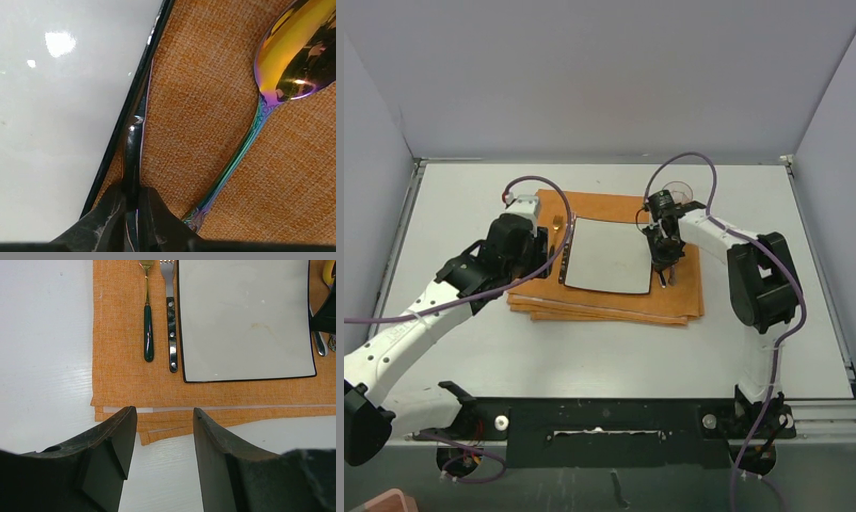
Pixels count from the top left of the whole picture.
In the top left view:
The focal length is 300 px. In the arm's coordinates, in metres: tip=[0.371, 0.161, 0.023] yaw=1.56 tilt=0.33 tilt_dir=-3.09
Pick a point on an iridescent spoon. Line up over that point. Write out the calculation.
Iridescent spoon: pixel (306, 43)
Where the gripper would land: (132, 192)
Error right in the image ≈ 0.058 m
Error up in the image ≈ 0.075 m
Image right, in the arm's axes = (cos(yaw), sin(yaw)) = (cos(1.56), sin(1.56)) = (0.011, 1.000)
Image up, in the arm's axes = (-sin(yaw), cos(yaw)) = (-1.000, 0.011)
Move = error right × image right + error up × image up = 0.058 × (0.011, 1.000) + 0.075 × (-1.000, 0.011) = (-0.074, 0.059) m
New position = tip + move = (0.371, 0.161) + (-0.074, 0.059) = (0.297, 0.220) m
Length of the move = √((-0.074)² + 0.059²) = 0.095 m
Lined up before the move (within 0.02 m)? 0.095 ≥ 0.02, so no
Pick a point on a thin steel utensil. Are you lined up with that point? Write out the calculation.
Thin steel utensil: pixel (133, 137)
Where the gripper would land: (132, 192)
Error right in the image ≈ 0.001 m
Error up in the image ≈ 0.034 m
Image right, in the arm's axes = (cos(yaw), sin(yaw)) = (cos(1.56), sin(1.56)) = (0.011, 1.000)
Image up, in the arm's axes = (-sin(yaw), cos(yaw)) = (-1.000, 0.011)
Move = error right × image right + error up × image up = 0.001 × (0.011, 1.000) + 0.034 × (-1.000, 0.011) = (-0.034, 0.001) m
New position = tip + move = (0.371, 0.161) + (-0.034, 0.001) = (0.337, 0.162) m
Length of the move = √((-0.034)² + 0.001²) = 0.034 m
Lined up (within 0.02 m)? 0.034 ≥ 0.02, so no
